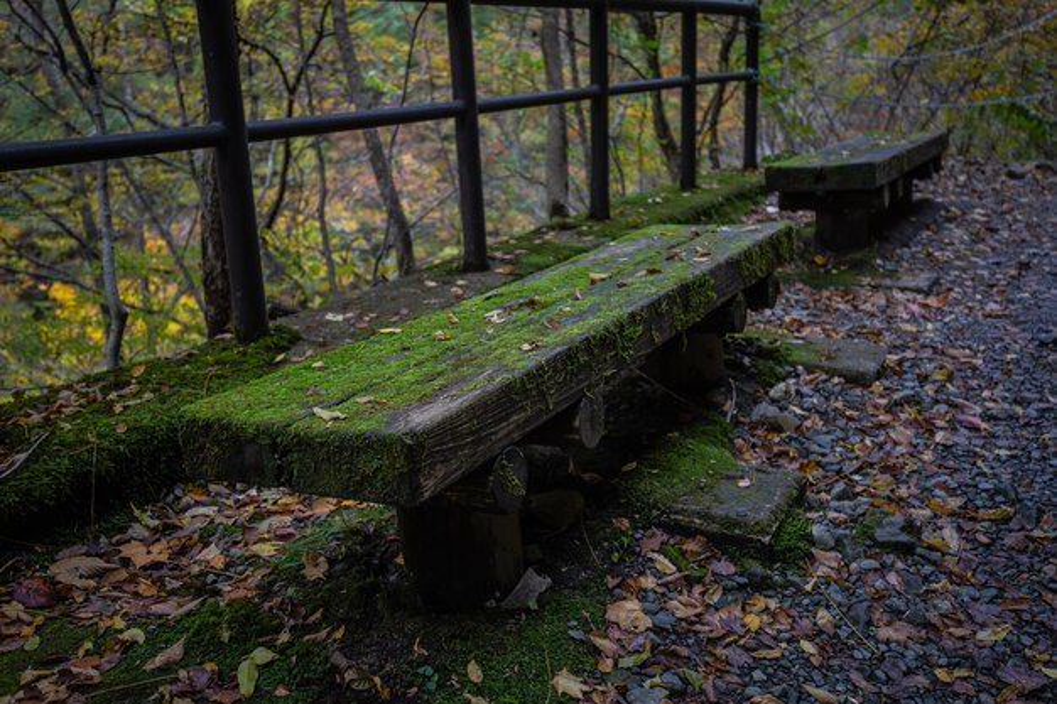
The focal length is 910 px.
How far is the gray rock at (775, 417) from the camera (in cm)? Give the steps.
Edges: (752, 410), (799, 426)
Physical size ~ 19.1 cm
Size in pixels = sqrt((799 - 752)**2 + (426 - 410)**2) = 50 px
Depth = focal length * physical size / size in pixels = 910 * 19.1 / 50 = 347.6 cm
